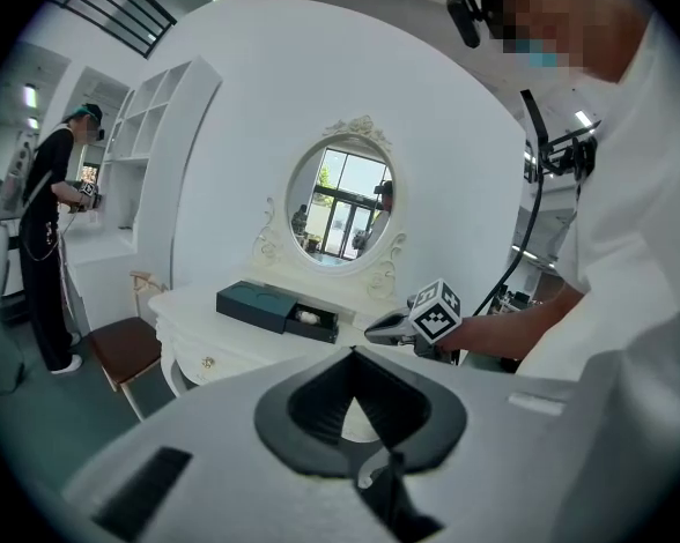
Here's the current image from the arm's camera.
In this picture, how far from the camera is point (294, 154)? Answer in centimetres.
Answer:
Its depth is about 70.8 cm.
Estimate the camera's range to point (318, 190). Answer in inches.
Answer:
Somewhere near 31.4 in.
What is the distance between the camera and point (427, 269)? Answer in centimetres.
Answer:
I'd say 81.9 cm.
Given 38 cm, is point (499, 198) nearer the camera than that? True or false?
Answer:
False
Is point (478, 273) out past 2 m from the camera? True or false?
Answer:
False
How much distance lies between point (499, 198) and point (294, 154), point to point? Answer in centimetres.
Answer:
Around 113.4 cm.
